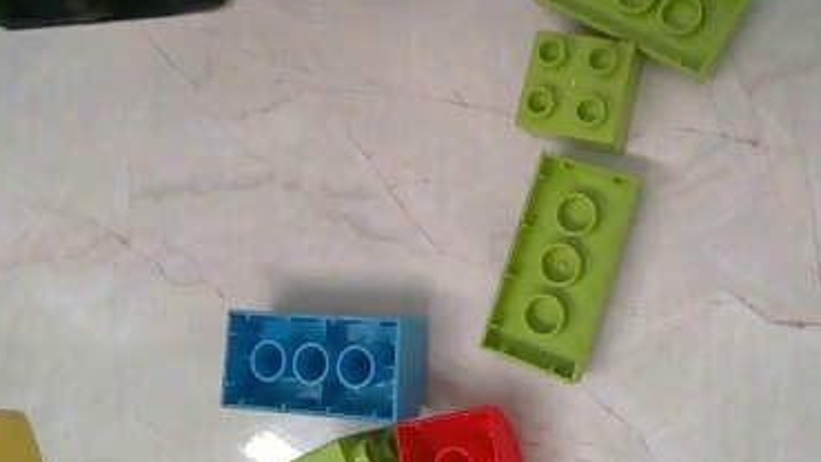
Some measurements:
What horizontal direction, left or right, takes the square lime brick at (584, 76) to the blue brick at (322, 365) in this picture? left
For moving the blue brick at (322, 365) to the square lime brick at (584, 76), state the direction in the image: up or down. up
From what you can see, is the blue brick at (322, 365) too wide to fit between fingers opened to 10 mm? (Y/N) Y
